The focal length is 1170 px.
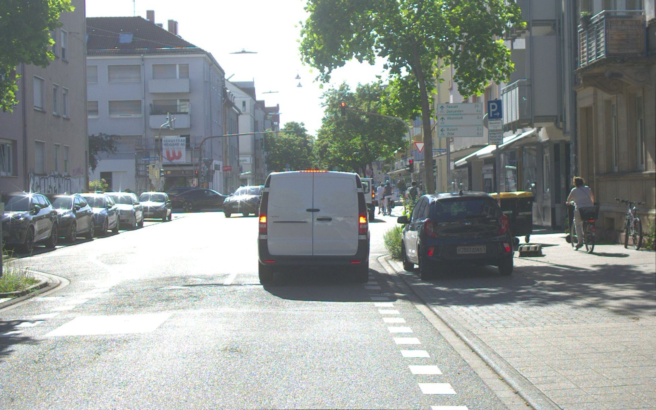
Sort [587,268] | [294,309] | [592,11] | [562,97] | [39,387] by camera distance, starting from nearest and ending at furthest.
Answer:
[39,387] → [294,309] → [587,268] → [592,11] → [562,97]

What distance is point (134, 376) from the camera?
988cm

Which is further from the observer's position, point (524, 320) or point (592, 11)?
point (592, 11)

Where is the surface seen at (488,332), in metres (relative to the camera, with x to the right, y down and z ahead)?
(1.79, 1.44, 12.92)

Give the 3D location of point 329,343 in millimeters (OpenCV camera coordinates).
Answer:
(39, 1449, 11988)

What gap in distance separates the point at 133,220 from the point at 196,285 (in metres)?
28.4

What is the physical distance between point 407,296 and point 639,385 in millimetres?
9039

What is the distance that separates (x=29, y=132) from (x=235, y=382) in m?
39.4

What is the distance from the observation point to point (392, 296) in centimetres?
1777

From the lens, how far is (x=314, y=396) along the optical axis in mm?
8940

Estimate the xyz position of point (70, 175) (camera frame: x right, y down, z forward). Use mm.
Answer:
(-11921, -1187, 54682)

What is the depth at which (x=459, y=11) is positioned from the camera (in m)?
28.3

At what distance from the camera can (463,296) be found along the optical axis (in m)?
17.5

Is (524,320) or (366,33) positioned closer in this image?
(524,320)

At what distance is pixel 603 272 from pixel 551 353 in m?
9.69

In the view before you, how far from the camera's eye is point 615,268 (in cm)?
2105

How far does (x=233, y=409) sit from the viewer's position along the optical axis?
8345 mm

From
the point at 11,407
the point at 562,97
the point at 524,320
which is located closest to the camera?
the point at 11,407

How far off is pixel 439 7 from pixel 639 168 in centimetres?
620

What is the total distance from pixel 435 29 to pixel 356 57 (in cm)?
181

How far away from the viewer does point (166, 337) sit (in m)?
12.7

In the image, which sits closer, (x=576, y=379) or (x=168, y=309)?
(x=576, y=379)

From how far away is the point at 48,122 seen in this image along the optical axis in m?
50.3
